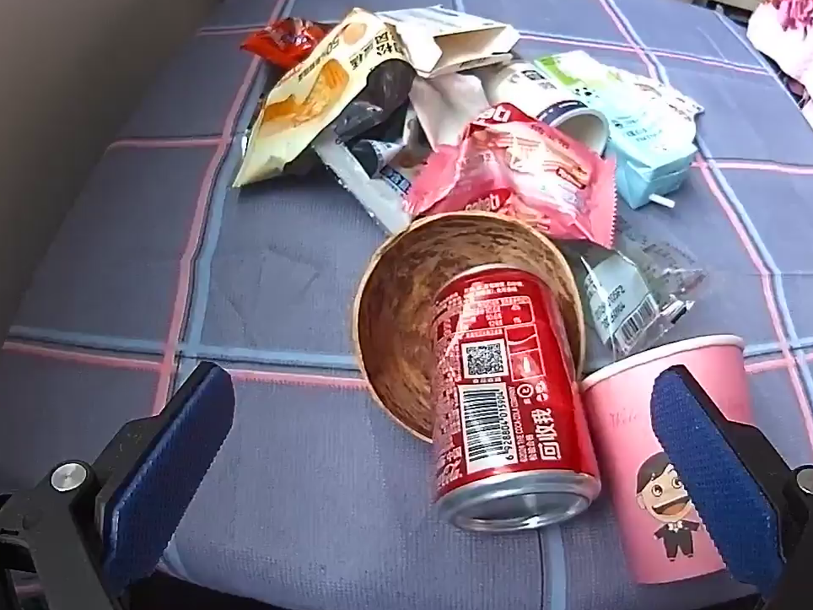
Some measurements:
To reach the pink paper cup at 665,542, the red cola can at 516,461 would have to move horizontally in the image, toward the right.
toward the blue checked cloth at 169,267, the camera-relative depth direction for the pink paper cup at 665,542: farther
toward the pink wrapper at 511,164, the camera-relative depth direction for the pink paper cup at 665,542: farther
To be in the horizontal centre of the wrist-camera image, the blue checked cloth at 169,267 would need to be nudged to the right.
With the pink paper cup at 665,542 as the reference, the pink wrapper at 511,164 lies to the left in the picture.
